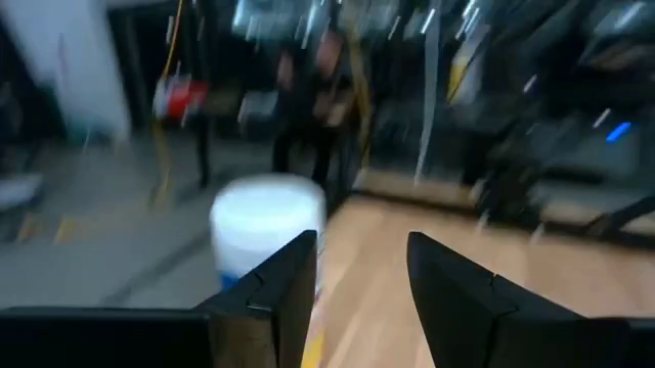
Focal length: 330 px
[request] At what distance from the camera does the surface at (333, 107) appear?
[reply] I'd say 2.49 m.
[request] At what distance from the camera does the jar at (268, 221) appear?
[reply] I'd say 0.28 m.
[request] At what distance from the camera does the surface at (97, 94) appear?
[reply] I'd say 3.37 m.
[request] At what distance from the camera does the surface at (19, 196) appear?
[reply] I'd say 2.44 m.
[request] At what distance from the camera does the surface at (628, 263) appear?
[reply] I'd say 0.56 m.
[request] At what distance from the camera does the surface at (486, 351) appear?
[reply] I'd say 0.06 m.
